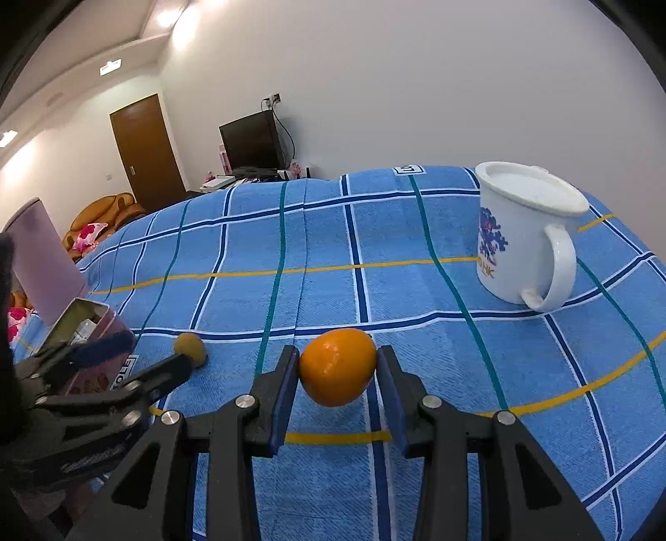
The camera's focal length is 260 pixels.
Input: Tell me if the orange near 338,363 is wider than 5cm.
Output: no
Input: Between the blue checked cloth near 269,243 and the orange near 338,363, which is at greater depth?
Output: The more distant is the blue checked cloth.
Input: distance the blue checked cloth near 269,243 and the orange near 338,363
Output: ~20.2cm
